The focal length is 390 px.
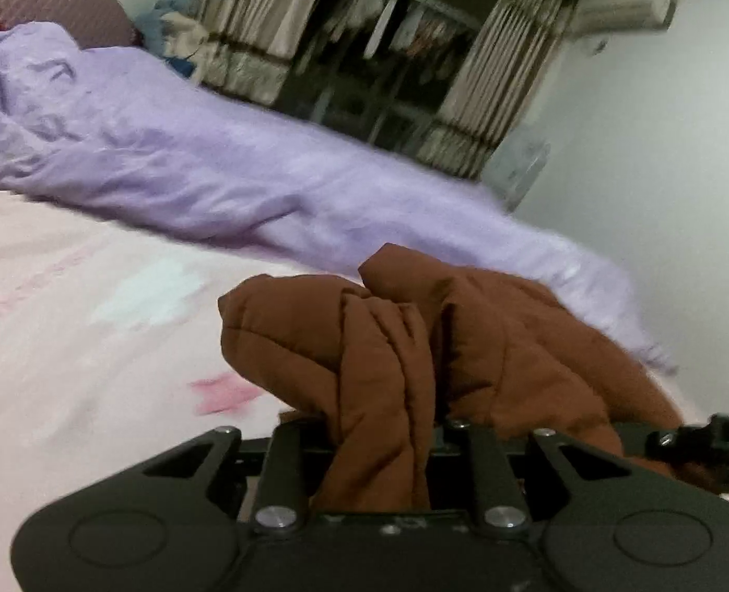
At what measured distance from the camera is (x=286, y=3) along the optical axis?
1.80 metres

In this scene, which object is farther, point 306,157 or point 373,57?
point 373,57

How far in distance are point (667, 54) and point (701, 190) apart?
97.8 centimetres

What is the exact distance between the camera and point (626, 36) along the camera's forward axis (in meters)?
1.66

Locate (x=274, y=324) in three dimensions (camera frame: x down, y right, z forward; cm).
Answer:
(0.9, -2.8, 11.9)

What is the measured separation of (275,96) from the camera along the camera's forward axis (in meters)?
2.08

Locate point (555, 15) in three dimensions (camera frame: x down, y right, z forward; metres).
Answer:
(-2.123, 1.353, 2.087)

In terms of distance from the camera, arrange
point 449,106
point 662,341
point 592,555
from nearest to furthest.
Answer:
point 592,555 → point 662,341 → point 449,106

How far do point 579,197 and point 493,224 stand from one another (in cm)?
142.7

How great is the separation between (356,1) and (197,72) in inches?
54.53

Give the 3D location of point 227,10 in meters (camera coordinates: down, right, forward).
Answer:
(-1.667, -0.826, 1.725)

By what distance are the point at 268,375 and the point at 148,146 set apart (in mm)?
653

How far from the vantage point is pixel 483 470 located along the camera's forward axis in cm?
7.4

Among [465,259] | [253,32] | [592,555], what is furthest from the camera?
[253,32]

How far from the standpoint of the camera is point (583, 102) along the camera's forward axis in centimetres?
198.2

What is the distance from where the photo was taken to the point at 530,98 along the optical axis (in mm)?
2368

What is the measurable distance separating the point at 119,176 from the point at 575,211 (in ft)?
6.86

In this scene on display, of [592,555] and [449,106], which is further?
[449,106]

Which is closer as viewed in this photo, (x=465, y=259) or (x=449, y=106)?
(x=465, y=259)

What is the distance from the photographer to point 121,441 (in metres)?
0.22

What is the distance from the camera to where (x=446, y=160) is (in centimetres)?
244.2

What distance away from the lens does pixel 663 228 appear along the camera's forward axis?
1318 millimetres

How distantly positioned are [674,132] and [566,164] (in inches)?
30.19
